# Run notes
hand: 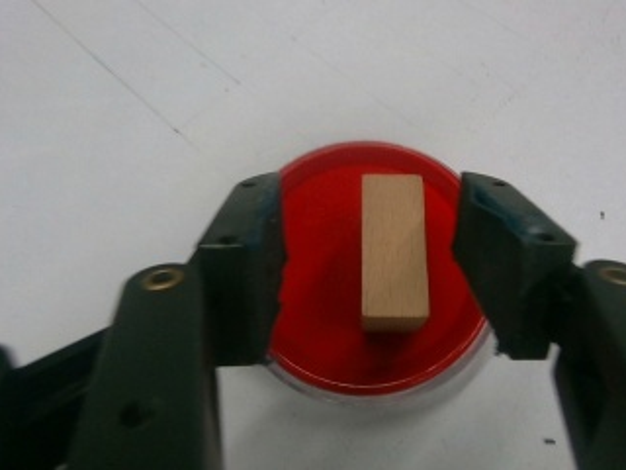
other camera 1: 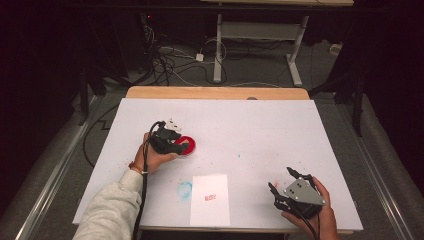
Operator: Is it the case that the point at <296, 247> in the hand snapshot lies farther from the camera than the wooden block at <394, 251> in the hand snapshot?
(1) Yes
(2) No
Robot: (1)
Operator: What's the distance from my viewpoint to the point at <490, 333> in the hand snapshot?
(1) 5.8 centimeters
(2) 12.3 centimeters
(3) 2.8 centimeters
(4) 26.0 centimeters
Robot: (2)
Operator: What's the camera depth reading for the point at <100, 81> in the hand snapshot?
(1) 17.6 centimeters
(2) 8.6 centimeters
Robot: (1)
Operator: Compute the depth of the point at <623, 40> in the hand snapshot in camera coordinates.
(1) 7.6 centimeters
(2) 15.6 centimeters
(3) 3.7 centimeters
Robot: (2)
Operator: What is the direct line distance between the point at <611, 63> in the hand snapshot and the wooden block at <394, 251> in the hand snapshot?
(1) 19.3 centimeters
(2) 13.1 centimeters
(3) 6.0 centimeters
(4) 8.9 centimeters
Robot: (2)
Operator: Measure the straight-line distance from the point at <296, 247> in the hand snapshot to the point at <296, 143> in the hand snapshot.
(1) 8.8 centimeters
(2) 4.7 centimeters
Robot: (2)
